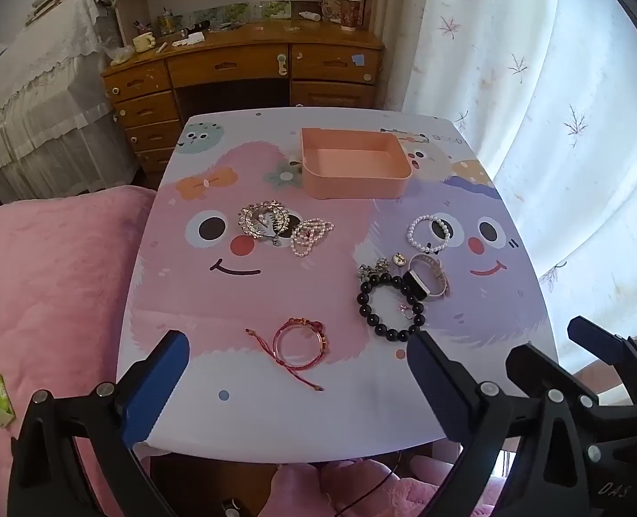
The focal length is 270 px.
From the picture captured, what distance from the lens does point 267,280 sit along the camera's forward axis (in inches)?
13.61

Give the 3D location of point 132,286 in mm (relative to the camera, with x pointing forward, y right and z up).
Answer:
(323, -269, -43)

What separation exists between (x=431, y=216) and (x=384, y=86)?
72.6 centimetres

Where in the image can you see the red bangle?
(301, 344)

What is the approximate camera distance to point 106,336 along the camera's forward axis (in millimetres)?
431

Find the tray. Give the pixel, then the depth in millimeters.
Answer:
(354, 169), 456 millimeters

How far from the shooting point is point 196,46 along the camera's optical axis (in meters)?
0.70

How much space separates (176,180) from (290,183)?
0.691ft

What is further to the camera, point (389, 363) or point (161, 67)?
point (161, 67)

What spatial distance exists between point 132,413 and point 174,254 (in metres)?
0.34

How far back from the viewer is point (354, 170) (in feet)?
1.50

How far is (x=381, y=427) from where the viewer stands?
263 mm

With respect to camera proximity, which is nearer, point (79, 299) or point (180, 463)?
point (79, 299)

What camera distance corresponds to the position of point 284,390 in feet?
0.92

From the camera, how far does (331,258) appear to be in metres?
0.37

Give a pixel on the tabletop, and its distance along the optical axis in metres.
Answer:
[349, 404], 0.276 metres

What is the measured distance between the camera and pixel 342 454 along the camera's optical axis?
9.67 inches

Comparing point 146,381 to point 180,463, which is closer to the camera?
point 146,381

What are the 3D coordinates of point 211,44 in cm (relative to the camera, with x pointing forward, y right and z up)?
(70.3, -38.0, 79.0)

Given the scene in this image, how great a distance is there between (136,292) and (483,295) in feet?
1.67
